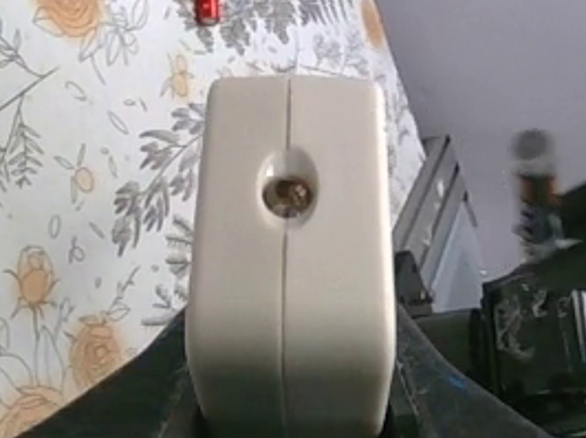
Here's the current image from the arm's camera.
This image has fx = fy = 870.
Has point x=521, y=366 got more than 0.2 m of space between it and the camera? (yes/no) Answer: yes
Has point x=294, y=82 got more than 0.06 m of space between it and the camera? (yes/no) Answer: yes
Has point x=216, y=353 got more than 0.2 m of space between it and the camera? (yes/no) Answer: no
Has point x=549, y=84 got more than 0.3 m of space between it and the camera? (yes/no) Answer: yes
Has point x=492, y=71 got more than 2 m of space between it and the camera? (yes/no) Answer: no
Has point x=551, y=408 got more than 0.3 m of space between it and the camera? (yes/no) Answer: yes
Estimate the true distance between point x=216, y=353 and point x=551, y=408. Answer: ~0.403 m
